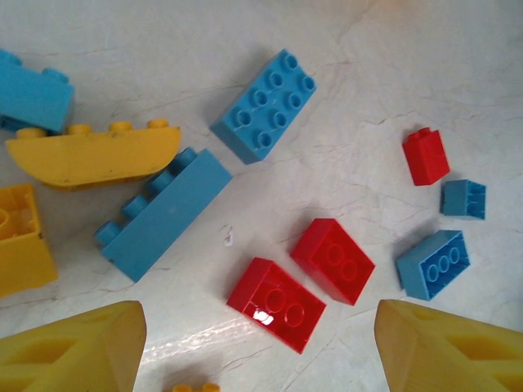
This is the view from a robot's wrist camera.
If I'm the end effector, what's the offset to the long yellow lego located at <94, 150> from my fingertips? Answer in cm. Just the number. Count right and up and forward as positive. (-6.4, 3.4, 5.2)
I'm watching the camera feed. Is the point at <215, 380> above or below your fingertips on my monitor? below
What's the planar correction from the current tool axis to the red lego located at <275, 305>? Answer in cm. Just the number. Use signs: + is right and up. (1.0, -5.7)
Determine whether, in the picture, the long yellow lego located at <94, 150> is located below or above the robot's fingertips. above
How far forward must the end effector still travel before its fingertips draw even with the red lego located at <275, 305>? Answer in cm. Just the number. 6.3
